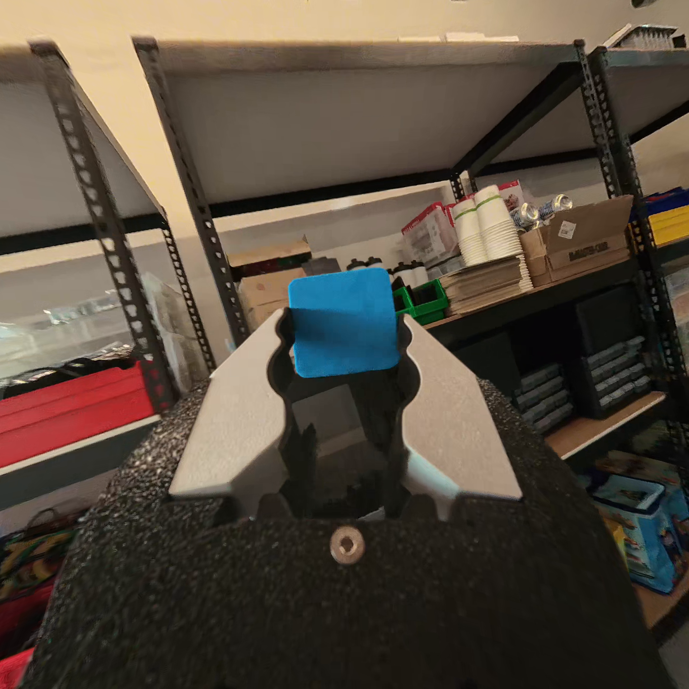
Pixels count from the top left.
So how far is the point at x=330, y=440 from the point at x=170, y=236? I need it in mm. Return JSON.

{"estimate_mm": 1020}

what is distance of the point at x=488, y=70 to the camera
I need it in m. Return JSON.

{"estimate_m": 0.823}

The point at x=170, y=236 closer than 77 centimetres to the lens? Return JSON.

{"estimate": false}

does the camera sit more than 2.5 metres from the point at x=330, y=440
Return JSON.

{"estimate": false}

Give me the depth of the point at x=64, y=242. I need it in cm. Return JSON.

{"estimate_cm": 98.2}

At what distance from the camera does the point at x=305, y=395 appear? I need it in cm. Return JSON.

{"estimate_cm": 59.0}

